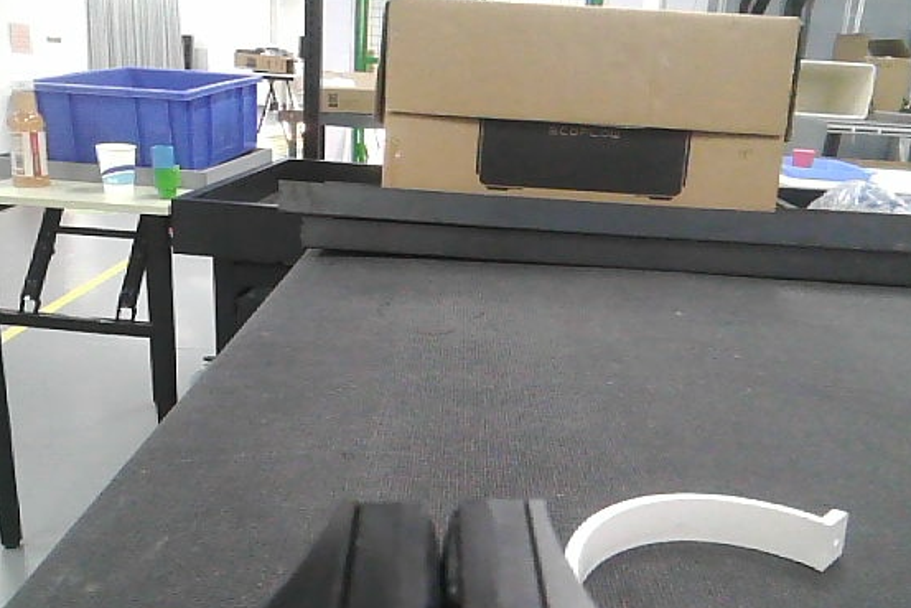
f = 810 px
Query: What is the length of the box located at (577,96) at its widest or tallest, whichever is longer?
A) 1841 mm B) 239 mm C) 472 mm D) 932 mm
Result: C
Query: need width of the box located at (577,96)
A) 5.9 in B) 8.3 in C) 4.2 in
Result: B
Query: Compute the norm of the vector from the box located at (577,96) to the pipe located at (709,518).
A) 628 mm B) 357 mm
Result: A
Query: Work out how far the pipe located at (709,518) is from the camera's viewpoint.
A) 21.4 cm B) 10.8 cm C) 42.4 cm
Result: C
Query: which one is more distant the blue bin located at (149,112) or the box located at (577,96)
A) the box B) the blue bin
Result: B
